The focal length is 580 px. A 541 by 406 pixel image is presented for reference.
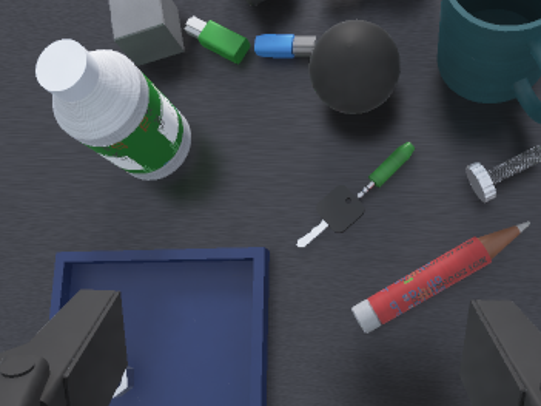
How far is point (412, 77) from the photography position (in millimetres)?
386

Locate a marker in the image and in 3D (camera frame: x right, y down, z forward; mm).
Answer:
[432,278], at (94, 44, 333)

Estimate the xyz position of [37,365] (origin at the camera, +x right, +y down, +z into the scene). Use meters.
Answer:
(-0.033, 0.023, 0.082)

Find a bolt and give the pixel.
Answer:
(501, 172)

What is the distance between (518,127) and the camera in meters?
0.36

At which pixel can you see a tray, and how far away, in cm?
[179, 402], 36.4 cm

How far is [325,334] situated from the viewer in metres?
0.36

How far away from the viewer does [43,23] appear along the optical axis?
0.47 meters

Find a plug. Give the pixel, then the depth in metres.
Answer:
[387,167], 0.364 metres

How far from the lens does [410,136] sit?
0.38m

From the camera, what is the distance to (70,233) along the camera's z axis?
417 millimetres

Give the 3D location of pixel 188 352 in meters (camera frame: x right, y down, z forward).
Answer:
(-0.052, 0.096, 0.371)

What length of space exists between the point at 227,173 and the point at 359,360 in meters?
0.15

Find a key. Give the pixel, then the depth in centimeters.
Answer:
(335, 213), 37.2 centimeters

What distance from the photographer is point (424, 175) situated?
36.8cm

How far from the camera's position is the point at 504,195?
0.35 metres

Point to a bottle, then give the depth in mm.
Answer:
(114, 108), 329 mm
